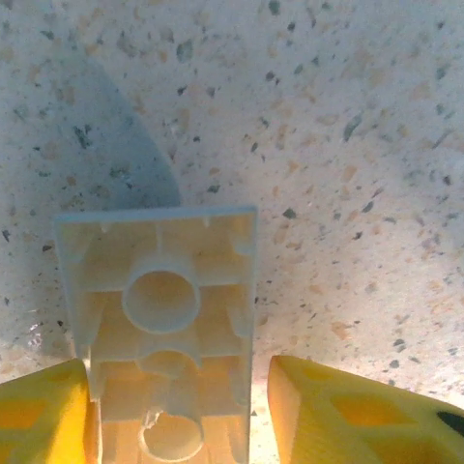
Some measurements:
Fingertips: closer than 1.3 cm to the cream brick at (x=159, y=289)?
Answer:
No
